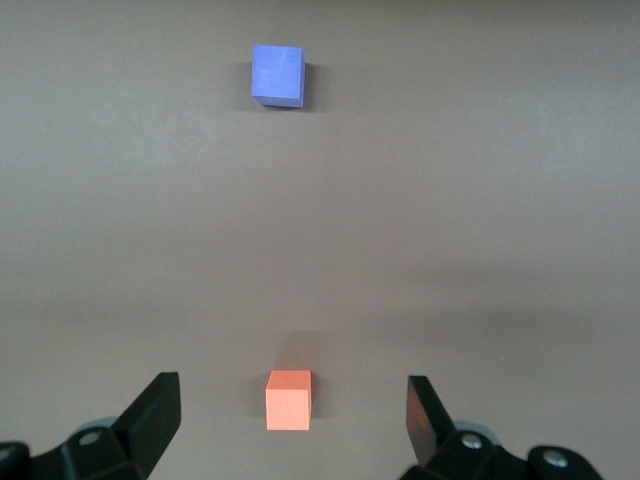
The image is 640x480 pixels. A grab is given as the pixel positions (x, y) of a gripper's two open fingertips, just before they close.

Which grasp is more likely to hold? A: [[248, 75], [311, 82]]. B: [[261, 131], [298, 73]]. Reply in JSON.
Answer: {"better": "A", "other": "finger_hits_object"}

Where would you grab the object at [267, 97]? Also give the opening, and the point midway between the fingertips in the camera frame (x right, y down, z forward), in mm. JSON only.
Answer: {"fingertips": [[249, 77], [310, 81]], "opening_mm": 81, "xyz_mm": [-56, -212, 503]}

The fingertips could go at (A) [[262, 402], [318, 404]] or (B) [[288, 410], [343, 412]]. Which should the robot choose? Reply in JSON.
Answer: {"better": "A", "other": "finger_hits_object"}

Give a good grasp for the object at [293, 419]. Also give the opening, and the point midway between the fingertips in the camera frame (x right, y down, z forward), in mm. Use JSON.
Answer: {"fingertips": [[262, 397], [318, 398]], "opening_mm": 83, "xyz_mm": [-48, 235, 579]}

